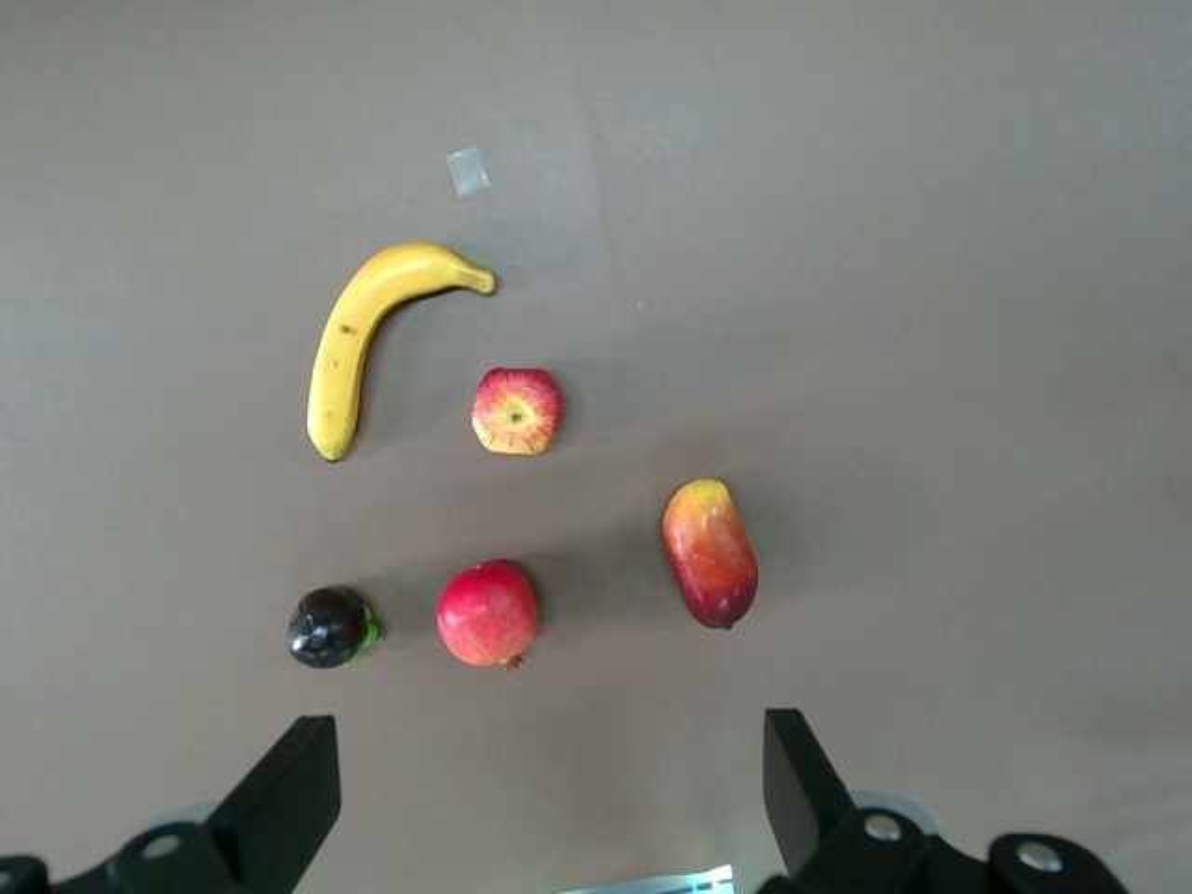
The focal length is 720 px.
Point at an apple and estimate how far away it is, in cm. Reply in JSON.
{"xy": [518, 401], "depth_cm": 51.1}
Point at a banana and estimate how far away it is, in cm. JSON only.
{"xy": [406, 270], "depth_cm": 51.6}
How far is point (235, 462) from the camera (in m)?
0.578
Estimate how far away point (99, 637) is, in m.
0.613
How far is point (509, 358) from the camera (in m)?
0.561
